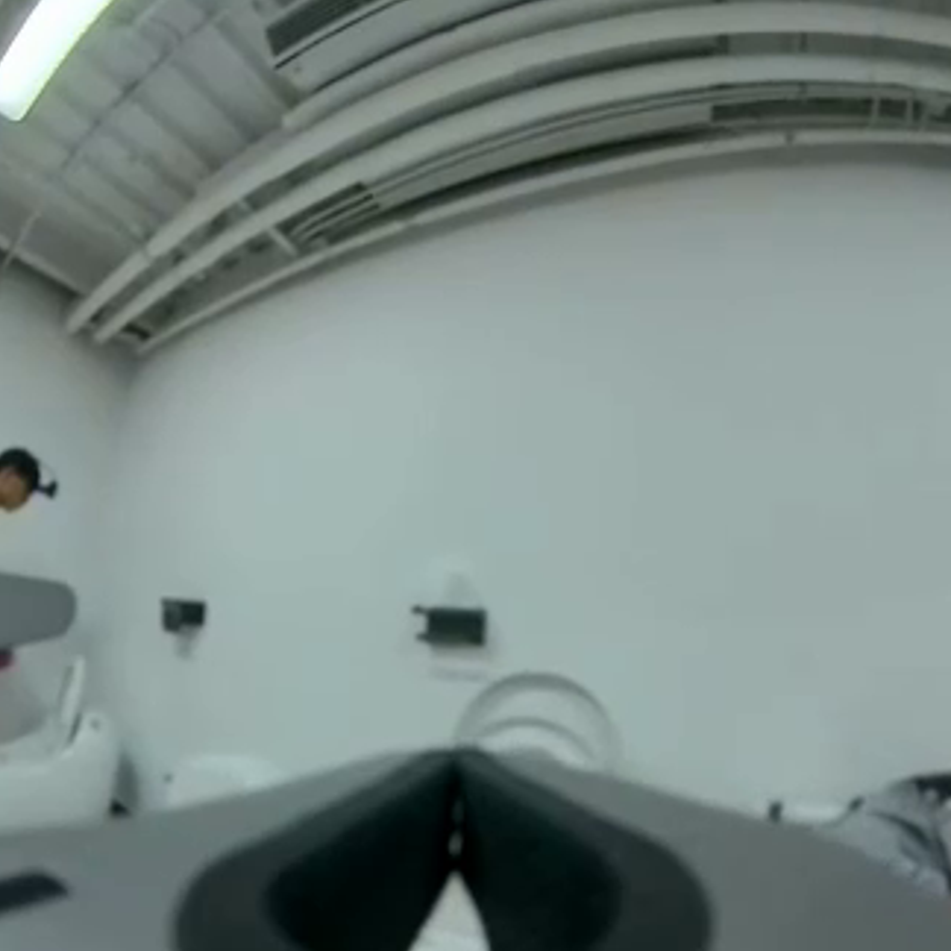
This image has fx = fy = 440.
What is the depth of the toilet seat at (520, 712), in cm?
87.1
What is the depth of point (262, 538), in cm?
151.8
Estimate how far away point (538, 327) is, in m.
1.220
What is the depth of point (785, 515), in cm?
85.9
